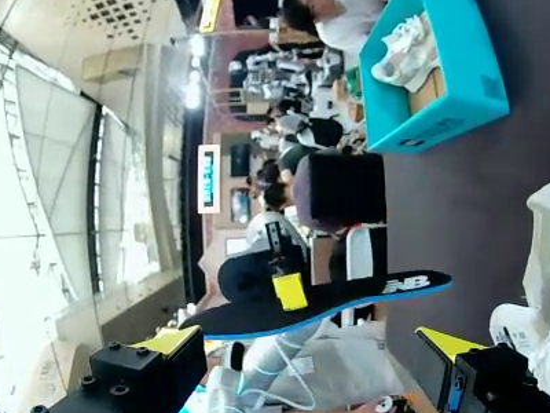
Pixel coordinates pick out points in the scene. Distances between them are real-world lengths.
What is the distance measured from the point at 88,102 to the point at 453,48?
269.43 inches

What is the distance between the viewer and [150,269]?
6750mm

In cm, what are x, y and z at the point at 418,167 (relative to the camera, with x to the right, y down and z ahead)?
(37.7, -11.0, 69.8)

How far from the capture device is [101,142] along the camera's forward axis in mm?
5384

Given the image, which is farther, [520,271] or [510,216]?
[510,216]

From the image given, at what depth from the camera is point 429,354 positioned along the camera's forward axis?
0.09 metres

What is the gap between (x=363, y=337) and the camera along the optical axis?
1037 millimetres

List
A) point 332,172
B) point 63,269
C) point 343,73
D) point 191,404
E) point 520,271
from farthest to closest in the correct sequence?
point 63,269 → point 343,73 → point 332,172 → point 191,404 → point 520,271

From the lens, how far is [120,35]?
4.82m

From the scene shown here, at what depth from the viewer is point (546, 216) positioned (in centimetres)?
22.1

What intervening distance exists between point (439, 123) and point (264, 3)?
6449 mm

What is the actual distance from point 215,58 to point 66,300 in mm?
6015

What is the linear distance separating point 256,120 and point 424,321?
7.21 m

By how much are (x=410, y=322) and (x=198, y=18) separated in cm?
700.7

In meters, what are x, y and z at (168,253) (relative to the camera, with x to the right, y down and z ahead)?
(-2.856, 1.210, 7.280)

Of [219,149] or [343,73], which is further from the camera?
[219,149]

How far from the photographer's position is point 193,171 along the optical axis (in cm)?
754.2

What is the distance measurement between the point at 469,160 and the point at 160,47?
693.9cm

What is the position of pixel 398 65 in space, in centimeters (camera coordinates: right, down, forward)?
(27.2, -33.2, 56.9)

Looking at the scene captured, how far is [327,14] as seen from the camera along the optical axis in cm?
123.9

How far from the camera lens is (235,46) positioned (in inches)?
233.95

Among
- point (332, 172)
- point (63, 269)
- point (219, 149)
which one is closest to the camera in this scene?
point (332, 172)

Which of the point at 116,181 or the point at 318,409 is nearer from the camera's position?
the point at 318,409
